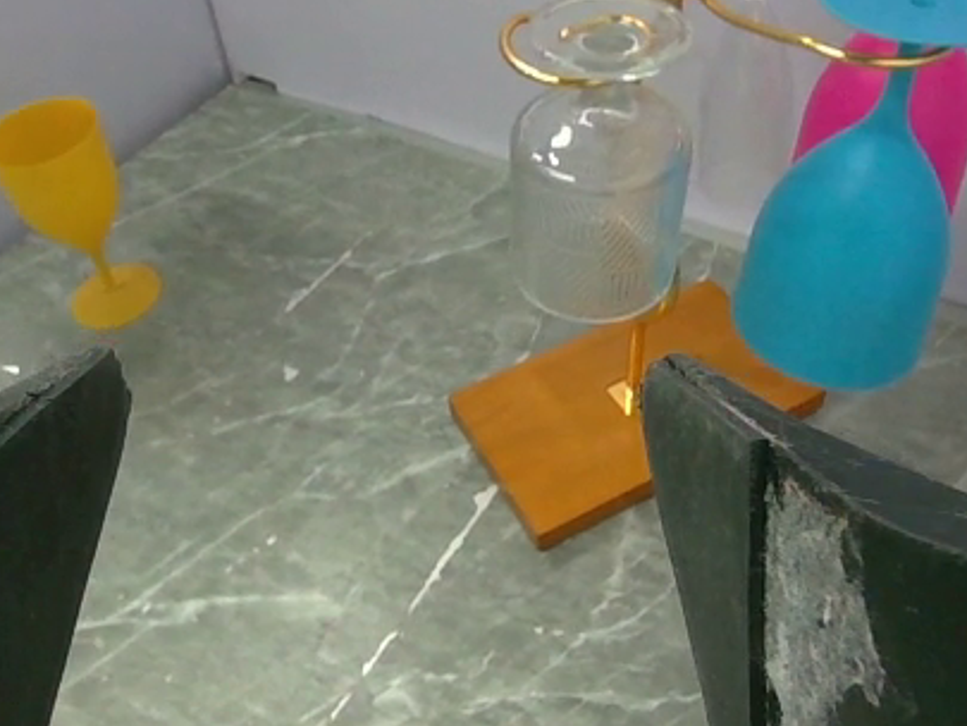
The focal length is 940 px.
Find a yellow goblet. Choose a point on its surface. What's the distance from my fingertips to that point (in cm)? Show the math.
Where the fingertips would meet: at (399, 362), depth ≈ 14.9 cm
Yellow goblet: at (48, 156), depth ≈ 69.3 cm
Ahead = object depth - fingertip depth = 69.3 - 14.9 = 54.4 cm
Right of the fingertips ≈ -27.1 cm
Down from the fingertips ≈ -9.0 cm
Distance = √(ahead² + right² + down²) = √(54.4² + (-27.1)² + (-9.0)²) = 61.4 cm
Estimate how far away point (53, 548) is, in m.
0.12
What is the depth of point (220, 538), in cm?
59.0
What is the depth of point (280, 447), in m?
0.64
